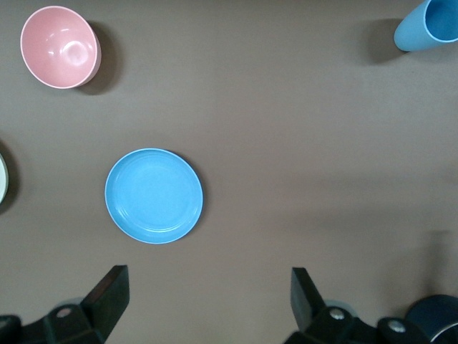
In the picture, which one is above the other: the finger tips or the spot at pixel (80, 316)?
The finger tips appear above the spot at pixel (80, 316) in the picture.
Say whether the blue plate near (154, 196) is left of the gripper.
Yes
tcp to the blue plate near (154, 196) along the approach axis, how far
Roughly 41.2 centimeters ahead of the tips.
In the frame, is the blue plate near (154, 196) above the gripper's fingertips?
Yes.
